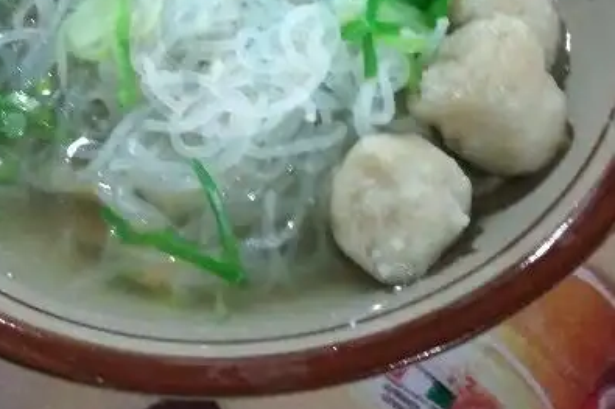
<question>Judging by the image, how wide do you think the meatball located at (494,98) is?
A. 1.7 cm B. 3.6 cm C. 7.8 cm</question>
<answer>B.</answer>
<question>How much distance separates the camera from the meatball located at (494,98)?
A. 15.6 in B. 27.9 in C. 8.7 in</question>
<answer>A.</answer>
